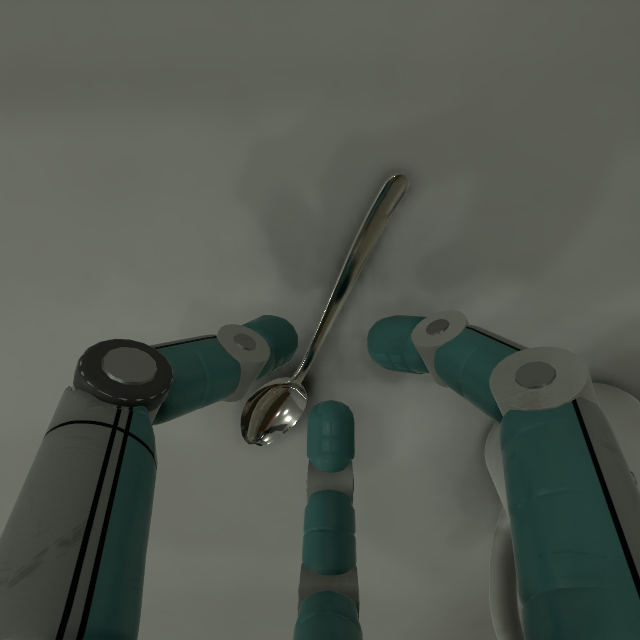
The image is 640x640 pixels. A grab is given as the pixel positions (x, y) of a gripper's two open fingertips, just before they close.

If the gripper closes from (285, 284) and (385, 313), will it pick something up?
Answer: Yes

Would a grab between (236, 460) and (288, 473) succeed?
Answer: No

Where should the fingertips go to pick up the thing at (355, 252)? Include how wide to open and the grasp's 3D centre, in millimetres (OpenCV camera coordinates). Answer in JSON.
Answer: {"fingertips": [[287, 321], [349, 342]], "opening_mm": 29, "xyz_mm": [0, 5, 160]}

